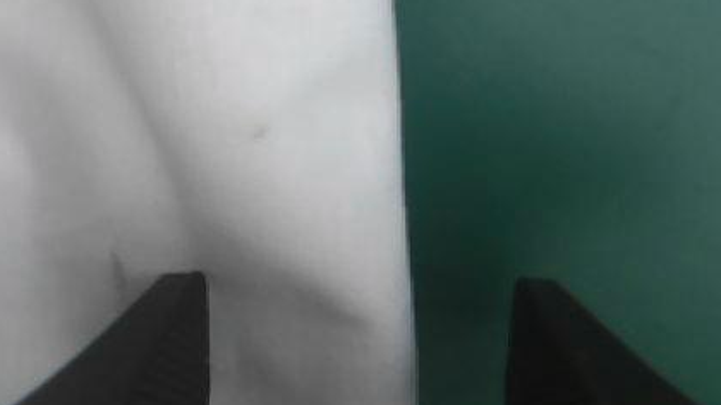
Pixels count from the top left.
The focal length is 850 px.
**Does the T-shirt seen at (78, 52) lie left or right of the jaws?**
Left.

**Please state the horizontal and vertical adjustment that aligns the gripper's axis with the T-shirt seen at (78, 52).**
Left: 4.1 centimeters, up: 3.8 centimeters.

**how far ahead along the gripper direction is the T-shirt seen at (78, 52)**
1.7 centimeters.

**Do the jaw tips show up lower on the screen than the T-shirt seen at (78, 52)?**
Yes.

